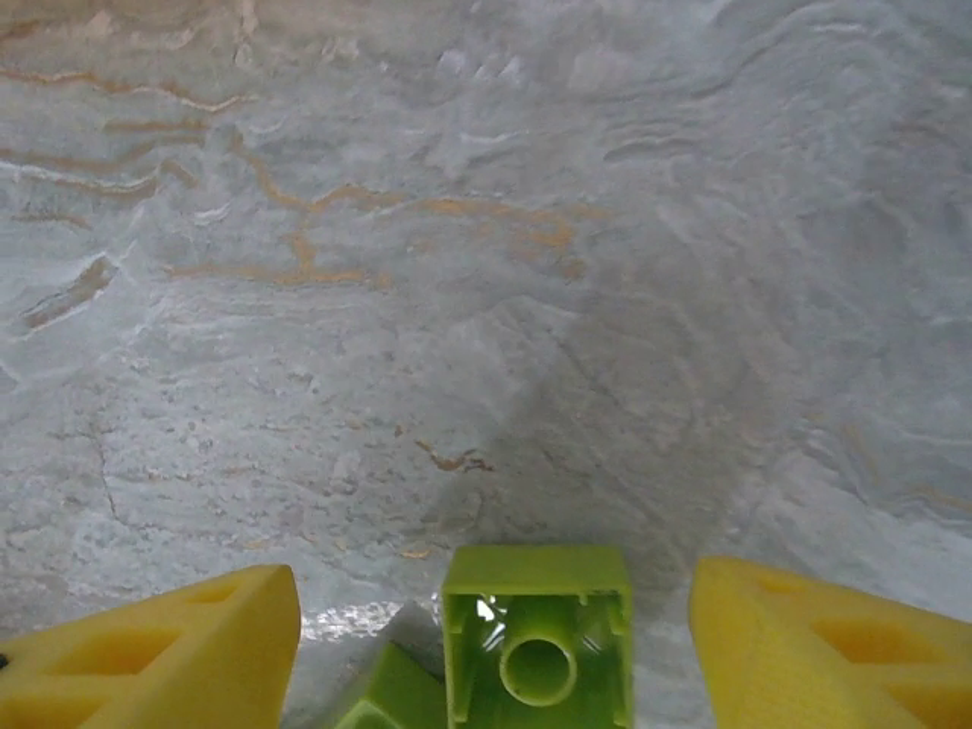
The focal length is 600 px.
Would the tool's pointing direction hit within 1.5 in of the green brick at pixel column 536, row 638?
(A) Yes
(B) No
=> A
